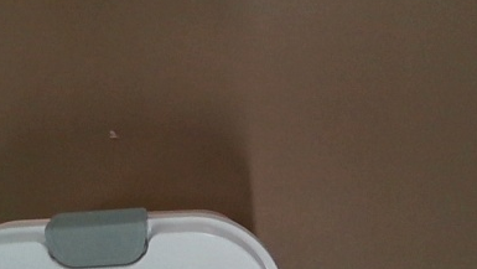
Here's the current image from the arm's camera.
What size is the grey clip at (97, 237) along its longest edge, in cm? Digits only.
=> 6.5
Estimate the grey clip at (97, 237)'s real width, not how big it looks in the image. Measure in cm. Digits only.
=> 3.6
